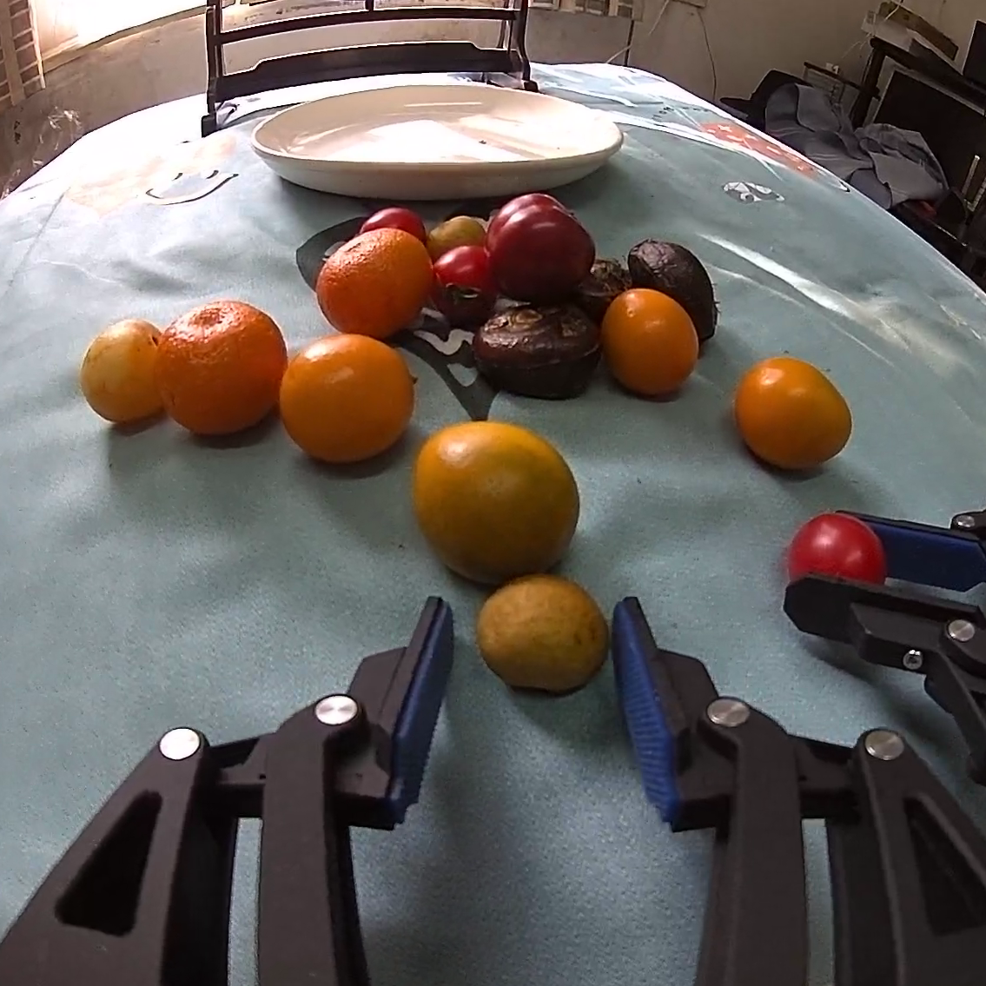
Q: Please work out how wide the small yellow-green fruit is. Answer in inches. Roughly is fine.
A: 1 inch
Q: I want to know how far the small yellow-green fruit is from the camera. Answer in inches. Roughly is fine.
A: 4 inches
